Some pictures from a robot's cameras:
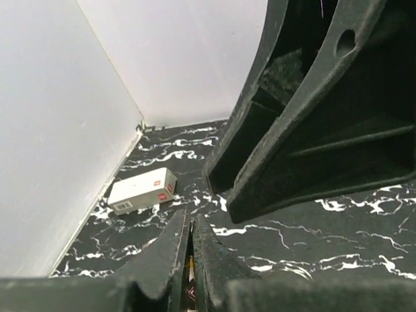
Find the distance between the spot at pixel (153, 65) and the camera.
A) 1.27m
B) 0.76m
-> B) 0.76m
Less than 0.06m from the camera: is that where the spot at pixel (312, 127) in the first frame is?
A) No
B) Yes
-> A) No
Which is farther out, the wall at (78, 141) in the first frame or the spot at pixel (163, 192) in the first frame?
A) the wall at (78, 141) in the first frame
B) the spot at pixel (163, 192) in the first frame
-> A) the wall at (78, 141) in the first frame
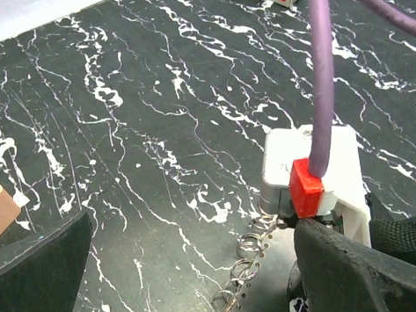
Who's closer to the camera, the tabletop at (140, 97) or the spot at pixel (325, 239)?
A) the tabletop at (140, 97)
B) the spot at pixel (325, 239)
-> B) the spot at pixel (325, 239)
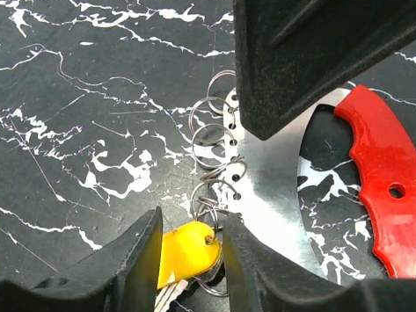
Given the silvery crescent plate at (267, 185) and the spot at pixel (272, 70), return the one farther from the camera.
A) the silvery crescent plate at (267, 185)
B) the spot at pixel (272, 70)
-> A) the silvery crescent plate at (267, 185)
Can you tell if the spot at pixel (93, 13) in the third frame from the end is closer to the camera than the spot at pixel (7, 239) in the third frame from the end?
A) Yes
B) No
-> B) No
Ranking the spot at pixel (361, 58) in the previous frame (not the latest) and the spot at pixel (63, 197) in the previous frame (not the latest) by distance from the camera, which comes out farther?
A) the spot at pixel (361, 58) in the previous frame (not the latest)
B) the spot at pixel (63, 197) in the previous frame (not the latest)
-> A) the spot at pixel (361, 58) in the previous frame (not the latest)
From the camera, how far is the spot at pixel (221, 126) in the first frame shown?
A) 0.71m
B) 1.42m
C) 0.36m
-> A) 0.71m
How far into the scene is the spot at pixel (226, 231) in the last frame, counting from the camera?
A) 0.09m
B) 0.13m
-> B) 0.13m
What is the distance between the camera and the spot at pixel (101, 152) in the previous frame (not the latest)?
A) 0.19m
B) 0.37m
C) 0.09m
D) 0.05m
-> B) 0.37m
